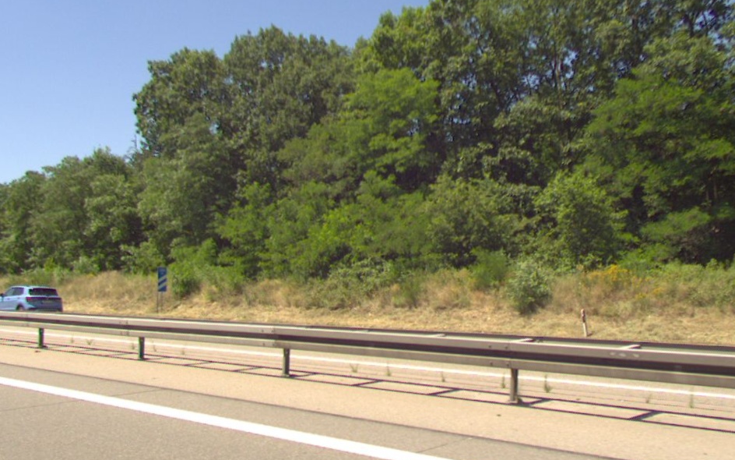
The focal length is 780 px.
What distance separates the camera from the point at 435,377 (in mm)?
11820

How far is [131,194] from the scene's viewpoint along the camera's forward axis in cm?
7756

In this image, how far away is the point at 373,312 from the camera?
37344 millimetres

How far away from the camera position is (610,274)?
30.8 meters

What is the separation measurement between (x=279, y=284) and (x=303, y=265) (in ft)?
11.2

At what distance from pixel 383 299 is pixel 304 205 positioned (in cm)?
1635

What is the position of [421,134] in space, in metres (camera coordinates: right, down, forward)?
(3.47, -5.88, 49.90)

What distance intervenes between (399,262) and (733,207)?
17.3 meters

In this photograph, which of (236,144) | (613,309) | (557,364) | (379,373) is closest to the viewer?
(557,364)

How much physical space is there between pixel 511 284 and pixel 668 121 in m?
14.1

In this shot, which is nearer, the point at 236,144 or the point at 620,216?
the point at 620,216

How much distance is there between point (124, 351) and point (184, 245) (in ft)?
148

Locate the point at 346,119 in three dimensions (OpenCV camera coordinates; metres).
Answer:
(-1.46, -7.54, 55.22)

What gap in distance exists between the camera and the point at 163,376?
11.5m

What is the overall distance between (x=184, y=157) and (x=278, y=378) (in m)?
53.4

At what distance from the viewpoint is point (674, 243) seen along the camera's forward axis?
127ft

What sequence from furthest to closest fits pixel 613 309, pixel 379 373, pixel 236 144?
pixel 236 144 > pixel 613 309 > pixel 379 373

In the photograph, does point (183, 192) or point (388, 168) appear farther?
point (183, 192)

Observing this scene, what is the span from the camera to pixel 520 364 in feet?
27.9

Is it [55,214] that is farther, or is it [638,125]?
[55,214]

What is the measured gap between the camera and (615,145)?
43.4 meters

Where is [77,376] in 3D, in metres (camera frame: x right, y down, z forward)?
(-4.37, 2.15, 11.66)

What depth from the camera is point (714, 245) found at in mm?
39342
